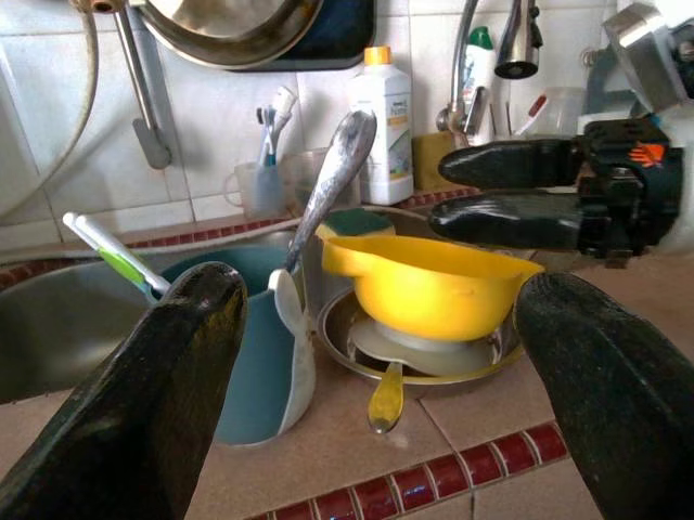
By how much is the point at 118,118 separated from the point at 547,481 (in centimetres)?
65.2

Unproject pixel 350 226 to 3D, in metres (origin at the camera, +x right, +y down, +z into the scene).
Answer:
(0.004, -0.037, 0.514)

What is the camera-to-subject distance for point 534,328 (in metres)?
0.093

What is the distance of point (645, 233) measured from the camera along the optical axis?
20.0cm

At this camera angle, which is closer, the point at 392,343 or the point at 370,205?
the point at 392,343

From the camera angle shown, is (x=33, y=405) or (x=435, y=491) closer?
(x=435, y=491)

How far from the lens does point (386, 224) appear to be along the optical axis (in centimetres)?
51.6

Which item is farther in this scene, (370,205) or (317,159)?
(370,205)

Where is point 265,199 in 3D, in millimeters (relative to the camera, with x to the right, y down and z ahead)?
(-122, -87, 647)

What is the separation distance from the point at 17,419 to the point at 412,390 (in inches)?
10.06

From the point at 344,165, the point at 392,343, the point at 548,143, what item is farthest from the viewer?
the point at 392,343

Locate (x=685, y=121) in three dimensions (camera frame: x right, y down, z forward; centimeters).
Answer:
(15.5, -6.3, 19.8)

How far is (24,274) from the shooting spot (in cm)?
54.7

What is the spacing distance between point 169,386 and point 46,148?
0.679m

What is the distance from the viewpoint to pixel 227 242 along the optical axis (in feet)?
1.980

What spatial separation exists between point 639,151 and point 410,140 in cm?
50.1

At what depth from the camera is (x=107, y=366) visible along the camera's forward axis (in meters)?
0.063

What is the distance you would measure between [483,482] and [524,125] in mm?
688

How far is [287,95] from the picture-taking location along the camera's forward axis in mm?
590

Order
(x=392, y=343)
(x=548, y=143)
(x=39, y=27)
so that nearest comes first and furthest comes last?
(x=548, y=143) → (x=392, y=343) → (x=39, y=27)

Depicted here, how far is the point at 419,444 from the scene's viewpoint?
240 mm

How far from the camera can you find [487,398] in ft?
0.883

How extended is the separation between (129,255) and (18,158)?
1.671 feet
